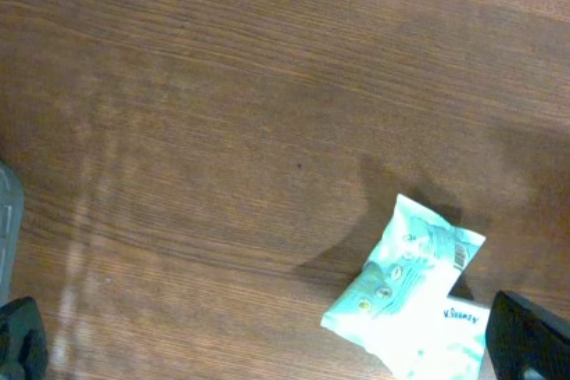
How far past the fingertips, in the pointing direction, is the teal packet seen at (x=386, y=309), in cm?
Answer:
Approximately 18 cm
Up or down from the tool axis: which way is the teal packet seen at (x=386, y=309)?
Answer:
Down
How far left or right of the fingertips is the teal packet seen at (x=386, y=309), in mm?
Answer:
88 mm right
